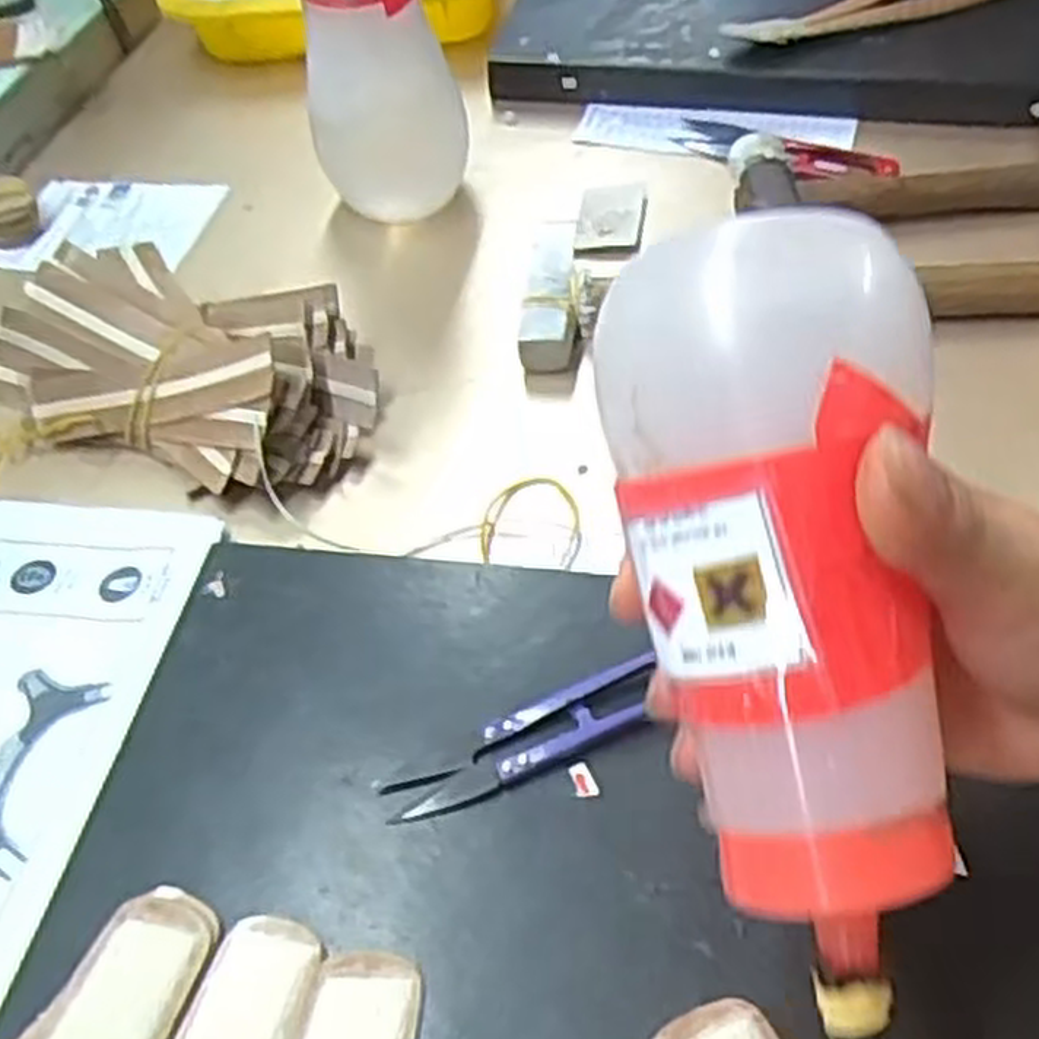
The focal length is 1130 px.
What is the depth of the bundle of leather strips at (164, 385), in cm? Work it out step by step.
Edge pixels: (0, 327), (380, 416)
Real span: about 15.7 cm
Span in the image = sqrt((380 - 0)^2 + (416 - 327)^2) = 390 px
Distance = focal length * real span / span in the image = 1130 * 15.7 / 390 = 45.5 cm
